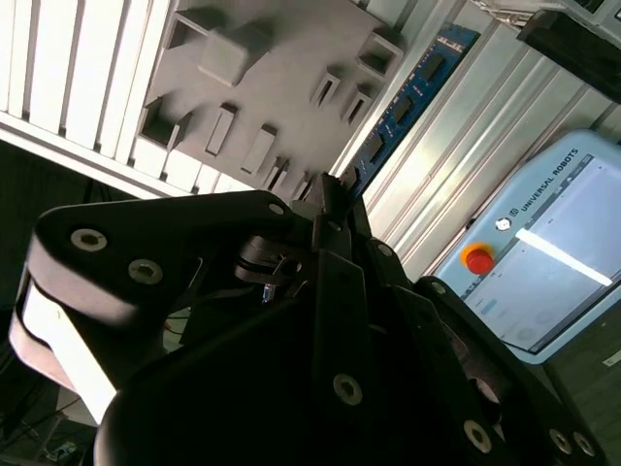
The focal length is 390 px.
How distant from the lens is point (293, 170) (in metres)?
0.44

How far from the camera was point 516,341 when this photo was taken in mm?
542

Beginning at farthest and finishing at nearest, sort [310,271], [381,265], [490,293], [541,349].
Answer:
[541,349]
[490,293]
[381,265]
[310,271]

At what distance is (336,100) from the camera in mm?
395

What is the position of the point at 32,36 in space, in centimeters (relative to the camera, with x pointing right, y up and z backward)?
(-27.6, 19.3, -38.0)

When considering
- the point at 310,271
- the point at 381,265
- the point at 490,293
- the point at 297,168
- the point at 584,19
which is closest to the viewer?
the point at 310,271

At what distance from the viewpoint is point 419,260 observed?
0.51 meters

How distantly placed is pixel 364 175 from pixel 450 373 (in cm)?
8.4

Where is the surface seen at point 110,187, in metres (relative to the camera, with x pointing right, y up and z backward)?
(-0.690, 0.146, -1.324)

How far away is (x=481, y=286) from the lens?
487 millimetres

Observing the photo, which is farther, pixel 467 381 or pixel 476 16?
pixel 476 16

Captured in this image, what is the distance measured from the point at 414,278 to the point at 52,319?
0.49m

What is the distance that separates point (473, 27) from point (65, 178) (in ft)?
4.70

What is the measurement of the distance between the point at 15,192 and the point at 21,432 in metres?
1.15

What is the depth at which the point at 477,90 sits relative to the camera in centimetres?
38.9

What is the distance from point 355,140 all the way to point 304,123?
0.193 ft

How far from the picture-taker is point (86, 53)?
1.265 feet

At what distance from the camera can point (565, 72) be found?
0.38 m

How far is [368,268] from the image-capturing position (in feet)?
0.40

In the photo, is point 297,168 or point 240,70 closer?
point 240,70

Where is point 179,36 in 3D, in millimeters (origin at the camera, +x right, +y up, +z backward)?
(-120, 178, -351)

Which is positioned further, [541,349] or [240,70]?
[541,349]

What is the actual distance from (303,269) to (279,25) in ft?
1.07
